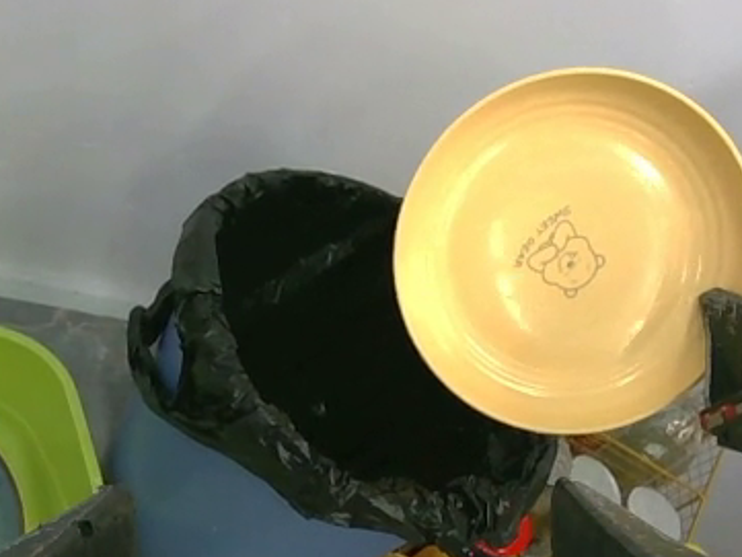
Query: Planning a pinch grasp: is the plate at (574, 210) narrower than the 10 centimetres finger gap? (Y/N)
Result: N
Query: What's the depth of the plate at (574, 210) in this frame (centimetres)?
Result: 45.3 centimetres
